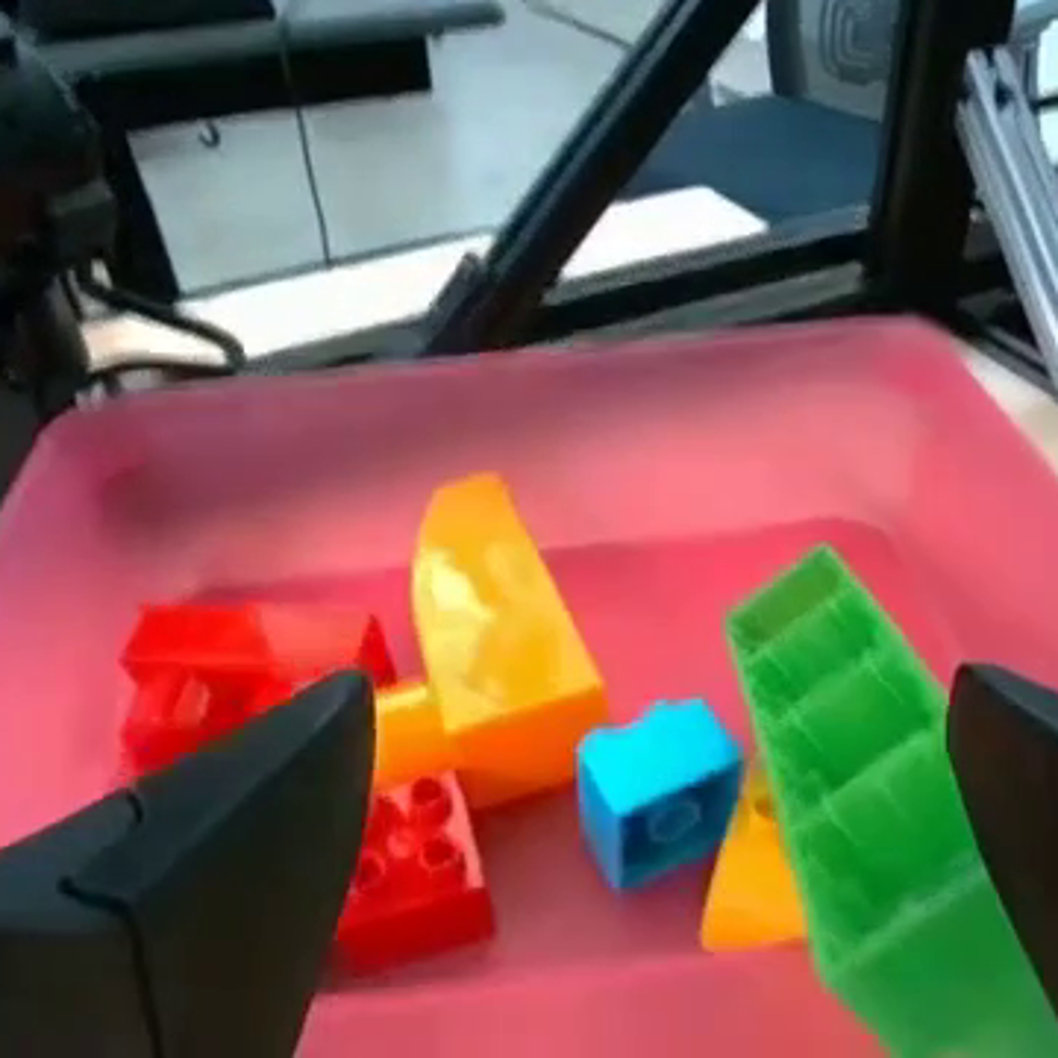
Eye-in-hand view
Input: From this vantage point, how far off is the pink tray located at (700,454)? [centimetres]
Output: approximately 30.2 cm
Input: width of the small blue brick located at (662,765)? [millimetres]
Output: approximately 39 mm
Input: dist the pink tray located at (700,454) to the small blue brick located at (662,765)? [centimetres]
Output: approximately 12.5 cm
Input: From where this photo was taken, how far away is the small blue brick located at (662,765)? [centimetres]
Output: approximately 20.5 cm
